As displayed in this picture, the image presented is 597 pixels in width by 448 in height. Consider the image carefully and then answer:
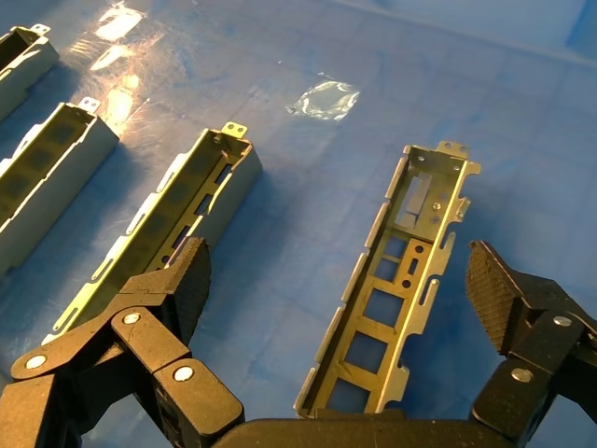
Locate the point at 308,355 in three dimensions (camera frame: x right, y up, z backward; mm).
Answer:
(5, -68, -210)

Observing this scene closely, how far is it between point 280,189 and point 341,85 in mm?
94

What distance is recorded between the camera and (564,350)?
3.43 inches

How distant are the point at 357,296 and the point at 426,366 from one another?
0.05 meters

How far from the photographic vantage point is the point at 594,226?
8.48 inches

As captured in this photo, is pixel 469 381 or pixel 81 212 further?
pixel 81 212

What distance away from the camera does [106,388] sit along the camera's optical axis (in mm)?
98

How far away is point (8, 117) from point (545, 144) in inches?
15.44

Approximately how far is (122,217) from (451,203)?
20.3 centimetres

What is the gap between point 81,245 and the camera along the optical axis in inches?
10.36

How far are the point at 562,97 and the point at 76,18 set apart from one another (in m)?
0.41

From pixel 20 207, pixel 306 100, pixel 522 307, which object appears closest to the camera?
pixel 522 307

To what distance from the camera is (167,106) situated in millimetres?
309

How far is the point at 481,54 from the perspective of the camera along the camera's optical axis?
0.931ft

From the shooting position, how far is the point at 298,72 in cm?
30.5

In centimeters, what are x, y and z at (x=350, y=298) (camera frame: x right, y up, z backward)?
(2.7, -3.8, -20.7)

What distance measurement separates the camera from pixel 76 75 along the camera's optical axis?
34.1 cm

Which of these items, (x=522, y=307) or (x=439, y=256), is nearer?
(x=522, y=307)

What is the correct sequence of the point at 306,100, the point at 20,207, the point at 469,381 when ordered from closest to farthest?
the point at 469,381 < the point at 20,207 < the point at 306,100

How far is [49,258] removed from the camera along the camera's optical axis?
0.26 metres

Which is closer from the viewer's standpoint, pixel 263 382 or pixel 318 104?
pixel 263 382

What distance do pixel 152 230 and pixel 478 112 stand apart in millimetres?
217

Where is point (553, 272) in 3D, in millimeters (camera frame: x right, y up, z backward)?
(135, -25, -208)
